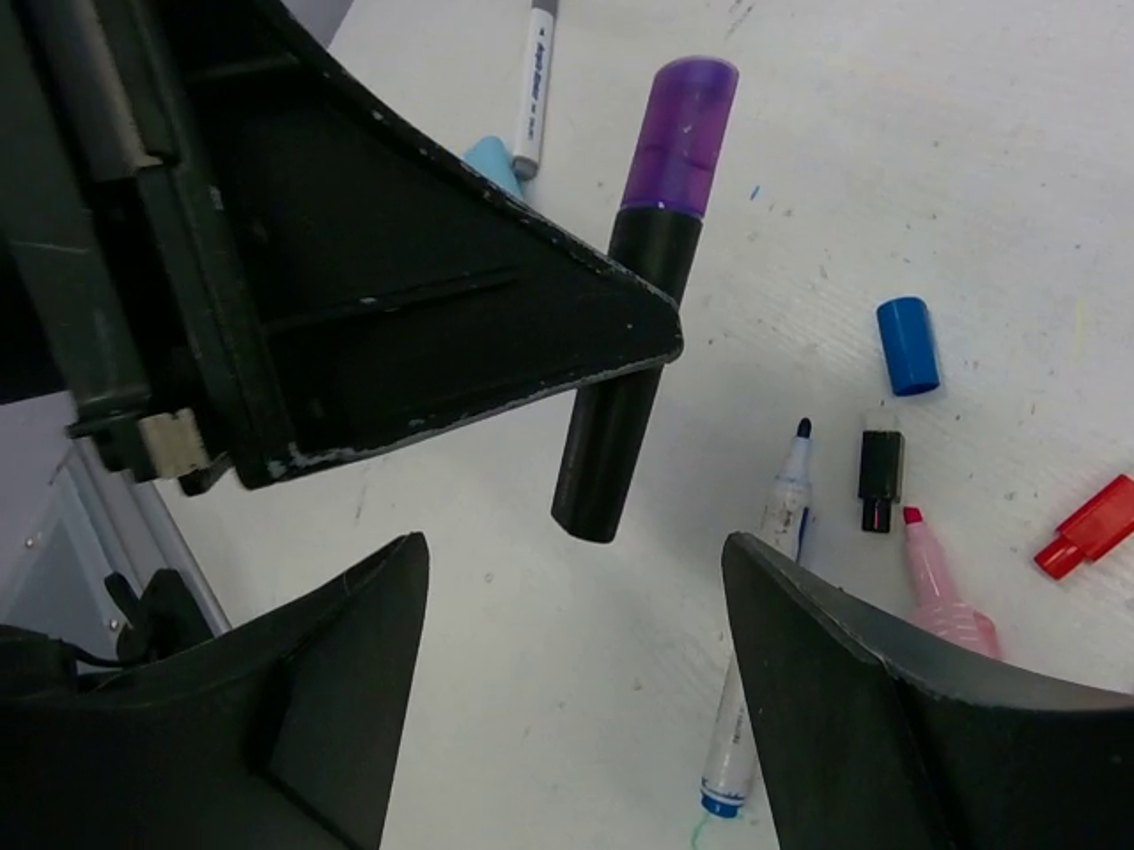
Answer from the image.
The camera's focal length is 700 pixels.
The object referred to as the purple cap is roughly 3.2 cm long.
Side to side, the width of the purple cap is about 1.7 cm.
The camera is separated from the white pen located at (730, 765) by 24.4 cm.
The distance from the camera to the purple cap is 14.1 cm.
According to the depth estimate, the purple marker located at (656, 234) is 14.3 cm from the camera.
